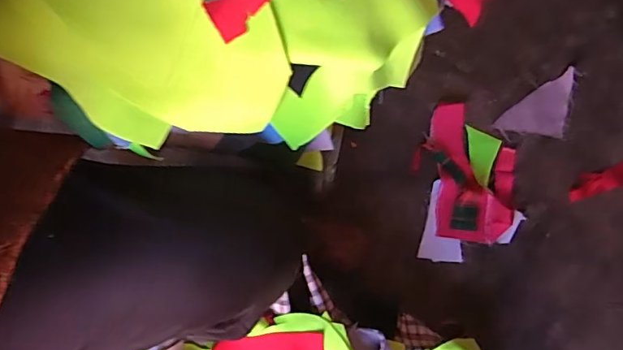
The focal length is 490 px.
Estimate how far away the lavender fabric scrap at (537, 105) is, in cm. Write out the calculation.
Opposite edges: (493, 128), (575, 69)
Real size: about 15.6 cm
Size in the image = sqrt((575 - 493)^2 + (128 - 69)^2) = 101 px
Depth = focal length * real size / size in the image = 490 * 15.6 / 101 = 75.7 cm
